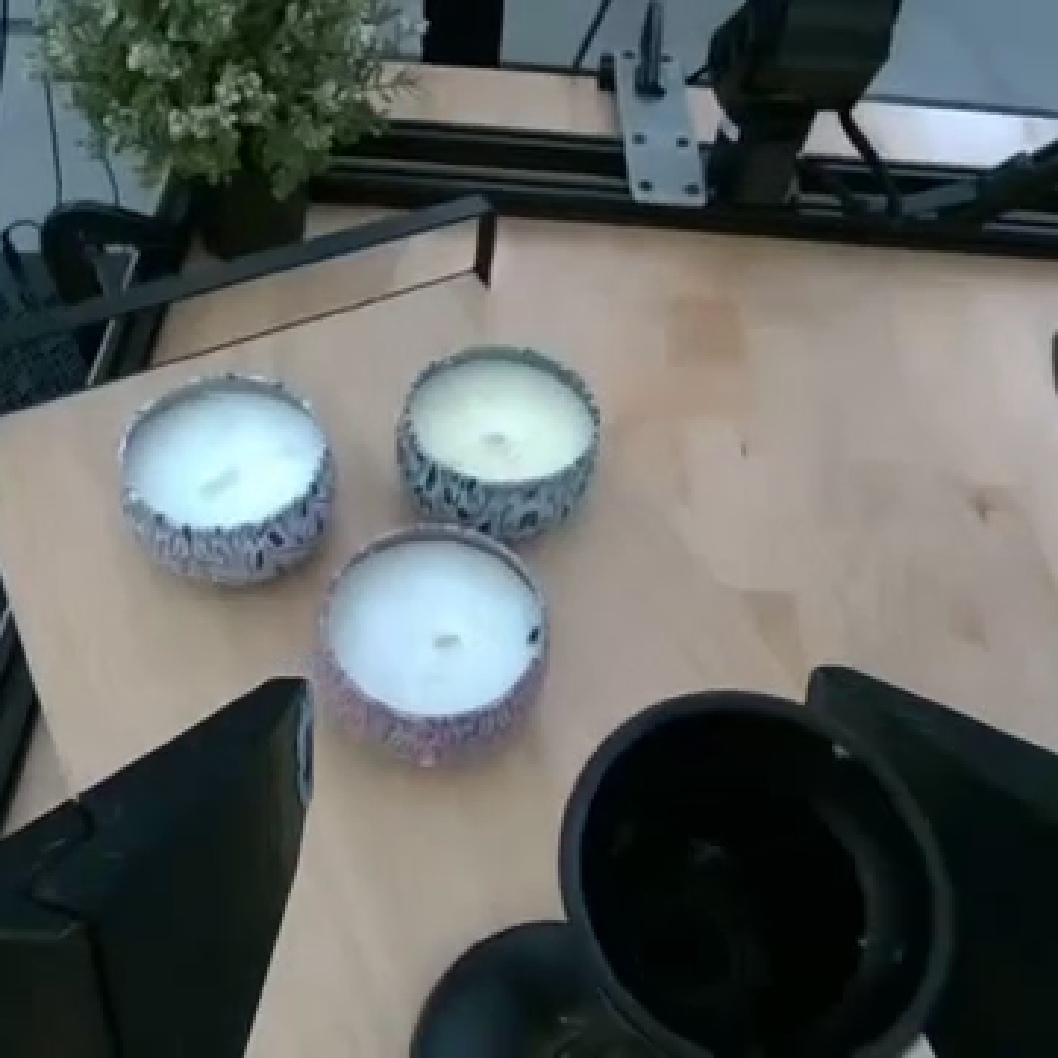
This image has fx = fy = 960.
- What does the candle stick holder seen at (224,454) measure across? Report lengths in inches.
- Probably around 2.3 in.
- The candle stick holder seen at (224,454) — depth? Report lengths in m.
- Looks like 0.274 m.
